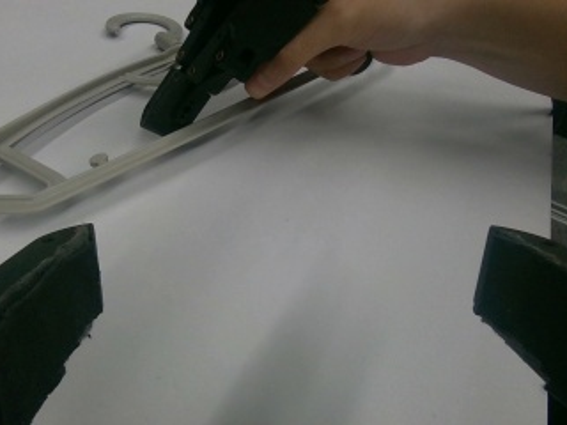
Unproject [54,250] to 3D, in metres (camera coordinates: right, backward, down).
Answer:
(-0.045, -0.072, 0.007)

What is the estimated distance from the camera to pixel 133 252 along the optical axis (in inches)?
7.63

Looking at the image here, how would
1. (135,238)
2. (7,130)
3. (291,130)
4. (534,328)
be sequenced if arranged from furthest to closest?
(291,130) → (7,130) → (135,238) → (534,328)

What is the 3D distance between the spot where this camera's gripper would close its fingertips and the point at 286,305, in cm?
8.7

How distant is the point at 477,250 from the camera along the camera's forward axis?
0.238 m

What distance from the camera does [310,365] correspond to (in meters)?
0.175

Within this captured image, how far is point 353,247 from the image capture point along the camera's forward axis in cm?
22.3

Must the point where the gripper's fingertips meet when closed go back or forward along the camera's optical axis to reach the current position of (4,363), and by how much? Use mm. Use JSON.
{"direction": "back", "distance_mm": 58}

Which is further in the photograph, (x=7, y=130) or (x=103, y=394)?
(x=7, y=130)

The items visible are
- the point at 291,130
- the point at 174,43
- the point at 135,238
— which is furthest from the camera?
the point at 174,43

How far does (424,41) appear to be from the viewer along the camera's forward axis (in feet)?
0.782

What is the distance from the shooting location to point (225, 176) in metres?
0.240

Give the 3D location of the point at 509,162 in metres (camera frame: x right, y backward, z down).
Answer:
(0.168, -0.300, -0.038)

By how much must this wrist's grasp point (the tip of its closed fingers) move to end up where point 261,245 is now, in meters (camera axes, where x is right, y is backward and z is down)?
(-0.013, -0.097, 0.010)

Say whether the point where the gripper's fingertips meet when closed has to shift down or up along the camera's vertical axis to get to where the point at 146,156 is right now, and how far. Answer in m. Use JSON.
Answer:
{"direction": "up", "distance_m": 0.040}

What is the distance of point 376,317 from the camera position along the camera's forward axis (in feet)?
0.644

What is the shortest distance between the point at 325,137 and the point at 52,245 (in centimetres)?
23.0

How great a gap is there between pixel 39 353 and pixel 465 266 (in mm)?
220

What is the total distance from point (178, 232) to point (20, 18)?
27.5cm

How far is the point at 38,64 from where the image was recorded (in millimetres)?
281

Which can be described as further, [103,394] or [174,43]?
[174,43]

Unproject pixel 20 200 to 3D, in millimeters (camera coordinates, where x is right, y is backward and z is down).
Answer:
(-135, -187, -6)

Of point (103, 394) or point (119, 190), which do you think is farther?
point (119, 190)

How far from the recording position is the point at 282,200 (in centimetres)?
23.5

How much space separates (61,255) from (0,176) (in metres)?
0.186

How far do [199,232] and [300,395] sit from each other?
0.317 feet

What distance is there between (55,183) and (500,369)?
24.7 centimetres
